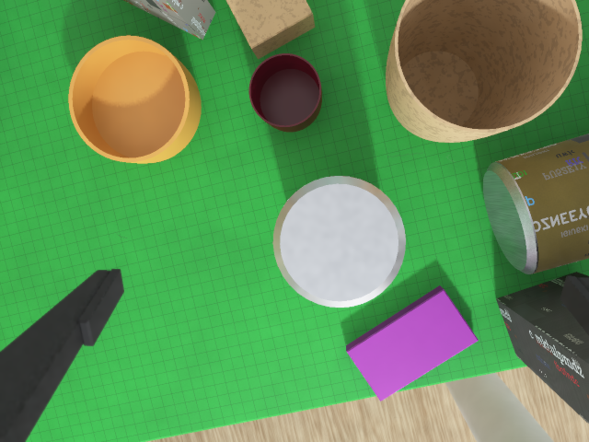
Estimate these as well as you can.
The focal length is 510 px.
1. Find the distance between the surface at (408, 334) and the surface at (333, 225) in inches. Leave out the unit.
5.7
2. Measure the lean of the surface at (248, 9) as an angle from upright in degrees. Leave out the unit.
90
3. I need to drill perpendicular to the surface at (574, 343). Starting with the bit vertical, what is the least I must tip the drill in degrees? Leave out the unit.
90
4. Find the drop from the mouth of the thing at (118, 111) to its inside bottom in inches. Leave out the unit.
1.0
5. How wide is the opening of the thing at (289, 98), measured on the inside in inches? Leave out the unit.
1.8
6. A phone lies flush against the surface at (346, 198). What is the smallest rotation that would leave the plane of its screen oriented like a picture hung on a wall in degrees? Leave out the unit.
90
